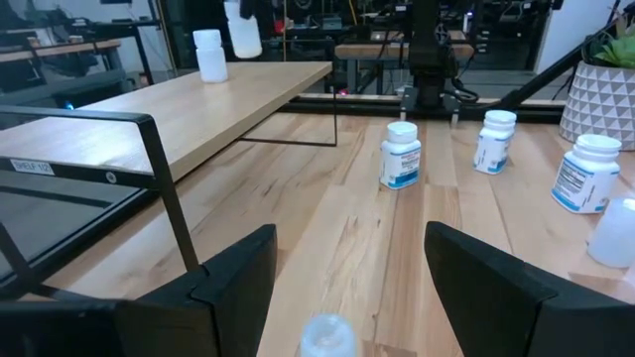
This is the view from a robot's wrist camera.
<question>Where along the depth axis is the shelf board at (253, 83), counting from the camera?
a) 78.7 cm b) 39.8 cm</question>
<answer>b</answer>
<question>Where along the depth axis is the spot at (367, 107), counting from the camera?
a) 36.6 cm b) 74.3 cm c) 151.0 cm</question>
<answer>b</answer>
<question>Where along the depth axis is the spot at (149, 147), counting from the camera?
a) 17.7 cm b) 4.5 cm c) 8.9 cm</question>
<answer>a</answer>
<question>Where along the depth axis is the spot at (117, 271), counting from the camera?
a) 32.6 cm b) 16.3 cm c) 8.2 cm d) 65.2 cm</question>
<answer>a</answer>
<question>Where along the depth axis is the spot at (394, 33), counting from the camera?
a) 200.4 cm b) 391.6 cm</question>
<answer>a</answer>
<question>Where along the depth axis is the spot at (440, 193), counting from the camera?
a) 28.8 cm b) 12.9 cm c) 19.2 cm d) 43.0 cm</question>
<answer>d</answer>
